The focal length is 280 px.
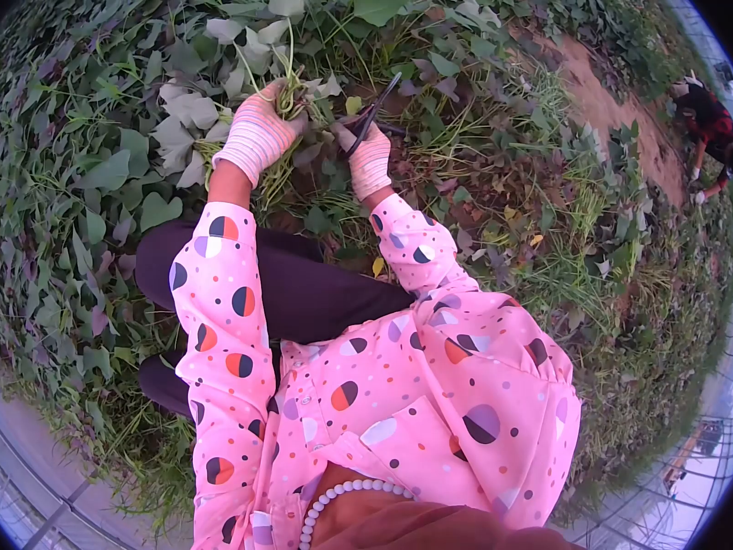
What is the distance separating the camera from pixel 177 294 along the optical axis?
25.1cm

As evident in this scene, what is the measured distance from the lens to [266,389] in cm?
28.2

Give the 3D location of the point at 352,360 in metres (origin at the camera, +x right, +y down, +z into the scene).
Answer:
(-0.015, 0.090, 0.286)

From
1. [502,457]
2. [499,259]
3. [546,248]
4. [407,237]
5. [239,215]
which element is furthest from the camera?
[546,248]

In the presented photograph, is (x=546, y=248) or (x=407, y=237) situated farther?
(x=546, y=248)

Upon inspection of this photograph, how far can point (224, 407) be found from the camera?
0.757 feet

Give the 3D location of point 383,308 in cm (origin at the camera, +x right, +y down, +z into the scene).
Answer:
(2.7, 5.4, 44.9)

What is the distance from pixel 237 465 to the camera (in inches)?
7.84

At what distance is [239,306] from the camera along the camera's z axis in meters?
0.270

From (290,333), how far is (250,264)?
22.2 cm

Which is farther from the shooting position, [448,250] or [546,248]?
[546,248]

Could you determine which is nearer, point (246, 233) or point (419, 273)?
point (246, 233)

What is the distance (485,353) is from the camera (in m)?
0.198

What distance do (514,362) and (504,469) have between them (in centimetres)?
7.6

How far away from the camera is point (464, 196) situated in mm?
640

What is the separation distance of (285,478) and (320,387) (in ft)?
0.344

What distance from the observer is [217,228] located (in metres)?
0.251

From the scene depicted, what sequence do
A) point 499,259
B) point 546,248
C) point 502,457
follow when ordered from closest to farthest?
point 502,457 → point 499,259 → point 546,248

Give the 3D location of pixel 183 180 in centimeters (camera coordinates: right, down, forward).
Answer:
(-34.1, -17.7, 42.5)

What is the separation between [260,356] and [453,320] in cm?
20.7

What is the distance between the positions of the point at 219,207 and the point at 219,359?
0.516 ft

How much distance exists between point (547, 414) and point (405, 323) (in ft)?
0.533

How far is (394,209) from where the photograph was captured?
420 millimetres
